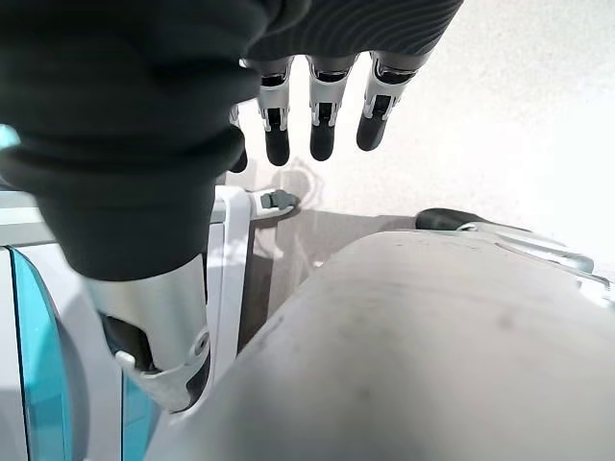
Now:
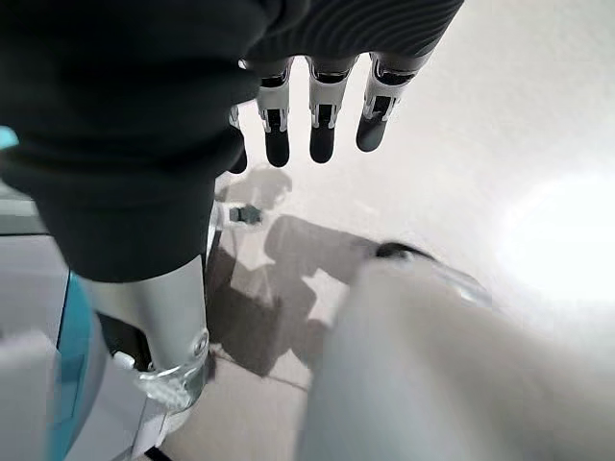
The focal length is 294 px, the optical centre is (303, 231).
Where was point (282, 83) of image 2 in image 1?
on the gripper
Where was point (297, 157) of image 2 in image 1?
hidden
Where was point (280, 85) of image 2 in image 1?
on the gripper
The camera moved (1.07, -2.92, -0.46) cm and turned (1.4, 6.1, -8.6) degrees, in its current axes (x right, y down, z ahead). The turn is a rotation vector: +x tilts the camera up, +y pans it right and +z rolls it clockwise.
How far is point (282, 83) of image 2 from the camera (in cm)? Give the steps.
In image 1: it moves with the camera, so can't triangulate
Depth ≈ 13.3 cm
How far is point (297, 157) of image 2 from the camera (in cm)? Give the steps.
In image 1: hidden, so can't triangulate
Depth ≈ 78.4 cm
